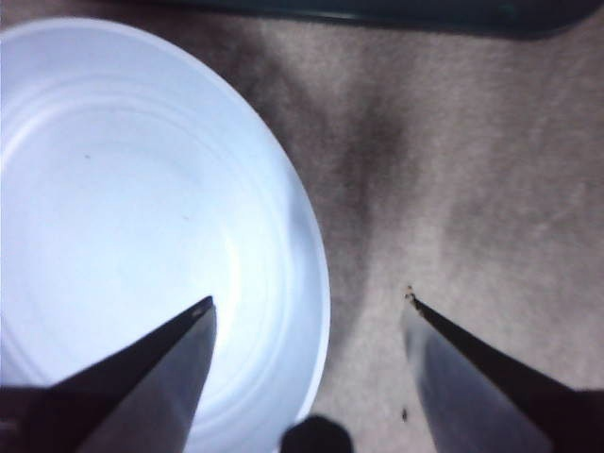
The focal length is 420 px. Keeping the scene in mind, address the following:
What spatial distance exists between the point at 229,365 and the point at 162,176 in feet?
0.286

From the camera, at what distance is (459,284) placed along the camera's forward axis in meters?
0.159

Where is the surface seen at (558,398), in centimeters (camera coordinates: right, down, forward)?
(3.8, 2.6, 6.5)

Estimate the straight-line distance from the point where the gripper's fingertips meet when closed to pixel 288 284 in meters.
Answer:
0.040

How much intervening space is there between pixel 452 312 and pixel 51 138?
0.607 ft

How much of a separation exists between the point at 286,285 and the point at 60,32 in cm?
12.6

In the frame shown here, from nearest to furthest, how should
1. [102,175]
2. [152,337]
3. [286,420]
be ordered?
[152,337]
[286,420]
[102,175]

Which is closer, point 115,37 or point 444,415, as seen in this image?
point 444,415

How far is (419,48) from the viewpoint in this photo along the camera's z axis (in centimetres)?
14.9

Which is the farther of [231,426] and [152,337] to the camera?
[231,426]

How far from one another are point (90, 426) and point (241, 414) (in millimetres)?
134

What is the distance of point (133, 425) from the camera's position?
8.1 cm

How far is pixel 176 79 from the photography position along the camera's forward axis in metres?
0.154

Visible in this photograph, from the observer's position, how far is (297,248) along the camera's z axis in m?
0.166

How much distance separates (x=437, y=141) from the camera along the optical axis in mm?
153

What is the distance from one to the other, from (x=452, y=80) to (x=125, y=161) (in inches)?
5.30

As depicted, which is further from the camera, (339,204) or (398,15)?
(339,204)

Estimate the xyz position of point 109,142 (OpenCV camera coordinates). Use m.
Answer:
(-0.086, -0.035, 0.183)

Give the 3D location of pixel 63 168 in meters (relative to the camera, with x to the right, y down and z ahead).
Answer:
(-0.109, -0.025, 0.190)

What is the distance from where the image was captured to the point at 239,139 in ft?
0.537

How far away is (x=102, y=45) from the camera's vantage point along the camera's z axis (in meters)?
0.156

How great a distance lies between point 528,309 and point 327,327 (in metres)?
0.073

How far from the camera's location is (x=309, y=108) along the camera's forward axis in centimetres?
16.2

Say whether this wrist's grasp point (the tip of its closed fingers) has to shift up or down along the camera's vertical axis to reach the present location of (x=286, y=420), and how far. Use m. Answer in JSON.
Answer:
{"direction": "down", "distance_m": 0.050}

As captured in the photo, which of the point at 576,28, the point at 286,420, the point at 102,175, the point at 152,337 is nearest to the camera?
the point at 152,337

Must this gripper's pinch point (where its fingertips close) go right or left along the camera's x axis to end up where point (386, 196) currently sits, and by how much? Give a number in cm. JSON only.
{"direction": "right", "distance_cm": 2.9}

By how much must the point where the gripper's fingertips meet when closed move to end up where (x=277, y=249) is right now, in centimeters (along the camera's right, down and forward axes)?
(-1.3, -1.6, 3.9)
